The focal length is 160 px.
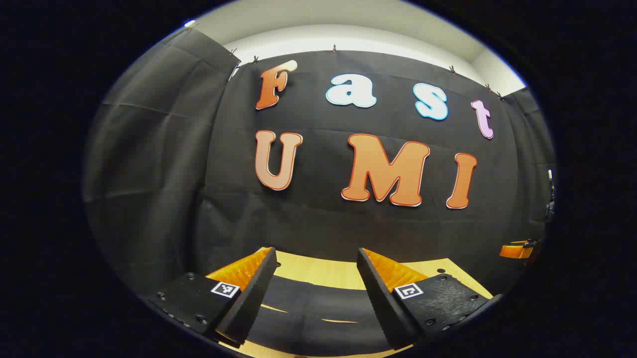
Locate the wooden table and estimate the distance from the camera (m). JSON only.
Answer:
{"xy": [318, 271], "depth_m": 0.645}

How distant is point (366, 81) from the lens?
0.56 metres

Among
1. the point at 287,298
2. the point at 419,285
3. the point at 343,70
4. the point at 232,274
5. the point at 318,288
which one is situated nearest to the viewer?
the point at 419,285

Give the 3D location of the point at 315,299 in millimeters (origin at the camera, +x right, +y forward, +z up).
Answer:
(-8, 420, -478)

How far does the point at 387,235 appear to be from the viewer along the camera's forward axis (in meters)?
0.67

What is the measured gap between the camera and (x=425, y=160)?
1.810 feet

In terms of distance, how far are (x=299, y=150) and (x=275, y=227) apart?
48.7 cm

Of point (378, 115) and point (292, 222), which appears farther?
point (292, 222)

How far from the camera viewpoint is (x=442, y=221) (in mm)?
562

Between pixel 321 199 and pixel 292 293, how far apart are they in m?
0.48

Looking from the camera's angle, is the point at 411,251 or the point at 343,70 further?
the point at 411,251

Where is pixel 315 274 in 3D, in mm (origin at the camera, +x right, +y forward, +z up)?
(-10, 614, -480)

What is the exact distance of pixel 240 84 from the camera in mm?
691

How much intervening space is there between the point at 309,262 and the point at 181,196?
2.542 ft

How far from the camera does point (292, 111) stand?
67.5 centimetres

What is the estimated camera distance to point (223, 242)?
30.99 inches

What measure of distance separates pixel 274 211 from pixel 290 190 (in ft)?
0.56

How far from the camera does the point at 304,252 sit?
2.647ft
